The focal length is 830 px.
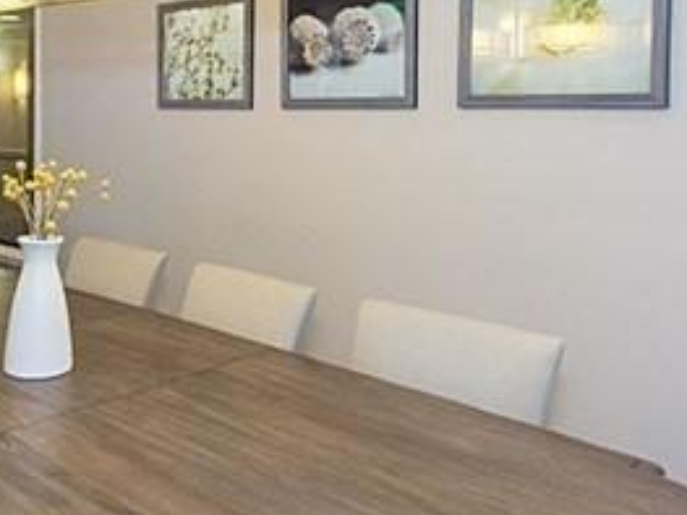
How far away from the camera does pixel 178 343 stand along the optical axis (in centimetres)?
211

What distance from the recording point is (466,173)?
2697 millimetres

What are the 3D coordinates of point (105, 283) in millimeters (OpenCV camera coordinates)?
(-808, 92, 2736)

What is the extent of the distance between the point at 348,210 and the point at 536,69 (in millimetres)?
816

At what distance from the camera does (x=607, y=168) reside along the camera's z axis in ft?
7.99

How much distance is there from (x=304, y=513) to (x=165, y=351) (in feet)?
2.78

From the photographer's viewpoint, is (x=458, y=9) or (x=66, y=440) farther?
(x=458, y=9)

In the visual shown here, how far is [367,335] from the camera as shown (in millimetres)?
2104

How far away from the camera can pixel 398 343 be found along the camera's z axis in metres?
2.06

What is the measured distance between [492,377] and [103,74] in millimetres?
2639

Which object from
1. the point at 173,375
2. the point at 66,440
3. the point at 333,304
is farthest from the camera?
the point at 333,304

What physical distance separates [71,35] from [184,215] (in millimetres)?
1235

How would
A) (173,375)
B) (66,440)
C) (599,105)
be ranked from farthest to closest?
(599,105), (173,375), (66,440)

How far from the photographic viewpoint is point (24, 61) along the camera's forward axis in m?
4.36

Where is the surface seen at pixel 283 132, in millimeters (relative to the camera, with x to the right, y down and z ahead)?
(-233, -479, 3126)

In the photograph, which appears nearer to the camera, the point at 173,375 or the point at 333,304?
the point at 173,375

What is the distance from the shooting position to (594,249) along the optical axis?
249cm

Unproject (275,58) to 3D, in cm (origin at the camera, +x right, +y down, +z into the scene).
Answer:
(-26, -76, 311)

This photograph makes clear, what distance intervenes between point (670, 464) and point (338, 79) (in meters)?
1.52

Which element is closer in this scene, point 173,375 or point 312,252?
point 173,375

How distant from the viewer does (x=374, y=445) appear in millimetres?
1565

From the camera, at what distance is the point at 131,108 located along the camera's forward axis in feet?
12.1

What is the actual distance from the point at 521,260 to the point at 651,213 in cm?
39
